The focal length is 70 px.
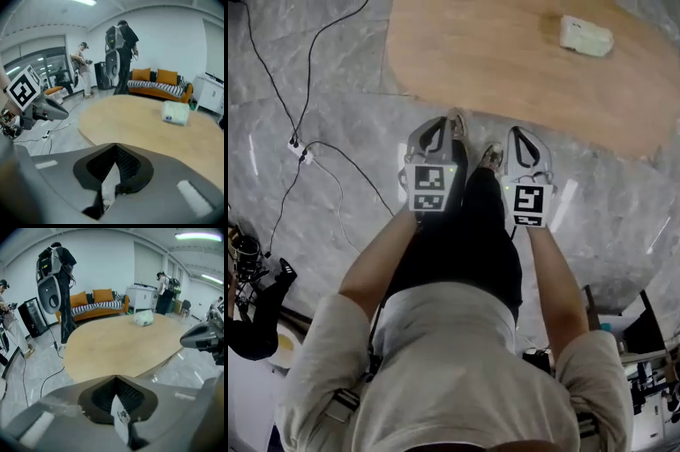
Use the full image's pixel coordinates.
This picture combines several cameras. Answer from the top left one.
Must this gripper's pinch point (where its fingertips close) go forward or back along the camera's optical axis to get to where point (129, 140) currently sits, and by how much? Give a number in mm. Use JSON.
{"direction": "forward", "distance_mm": 121}

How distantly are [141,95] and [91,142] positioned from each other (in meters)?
1.605

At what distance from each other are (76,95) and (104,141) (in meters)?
2.731

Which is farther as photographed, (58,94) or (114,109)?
(58,94)

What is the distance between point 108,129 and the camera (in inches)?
11.18

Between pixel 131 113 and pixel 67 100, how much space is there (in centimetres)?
241.2

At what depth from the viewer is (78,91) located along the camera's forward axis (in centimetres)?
260.0

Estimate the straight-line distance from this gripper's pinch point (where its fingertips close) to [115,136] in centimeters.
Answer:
15.1

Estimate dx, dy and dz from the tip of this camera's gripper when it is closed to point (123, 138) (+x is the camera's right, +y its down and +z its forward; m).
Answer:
(0.042, 0.049, 0.132)

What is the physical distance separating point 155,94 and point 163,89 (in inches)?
8.03

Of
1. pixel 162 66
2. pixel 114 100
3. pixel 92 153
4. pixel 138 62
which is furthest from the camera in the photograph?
pixel 138 62

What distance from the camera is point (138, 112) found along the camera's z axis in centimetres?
35.8

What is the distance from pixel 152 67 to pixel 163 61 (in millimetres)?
335

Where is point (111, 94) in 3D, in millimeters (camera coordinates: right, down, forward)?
(-23, -552, 2066)

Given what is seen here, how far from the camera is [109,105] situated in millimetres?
470

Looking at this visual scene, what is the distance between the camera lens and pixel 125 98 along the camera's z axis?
0.537 meters

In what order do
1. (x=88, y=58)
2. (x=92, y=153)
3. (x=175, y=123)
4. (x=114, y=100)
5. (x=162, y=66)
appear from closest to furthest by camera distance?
(x=92, y=153)
(x=175, y=123)
(x=114, y=100)
(x=162, y=66)
(x=88, y=58)

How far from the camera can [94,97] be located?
201.3cm

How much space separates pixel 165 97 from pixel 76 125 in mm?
1745

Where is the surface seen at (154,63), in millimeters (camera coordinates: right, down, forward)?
(1097, -1294, 1302)

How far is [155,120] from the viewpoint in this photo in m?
0.289

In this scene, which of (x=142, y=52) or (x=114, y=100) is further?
(x=142, y=52)

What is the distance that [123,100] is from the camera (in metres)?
0.510

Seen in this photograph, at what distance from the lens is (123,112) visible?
37.6cm

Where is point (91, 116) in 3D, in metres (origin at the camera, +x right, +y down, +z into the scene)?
(-0.123, 0.025, 0.384)

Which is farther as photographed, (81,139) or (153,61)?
(153,61)

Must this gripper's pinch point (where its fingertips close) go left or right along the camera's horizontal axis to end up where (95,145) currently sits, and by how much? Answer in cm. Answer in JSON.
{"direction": "left", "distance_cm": 6.2}
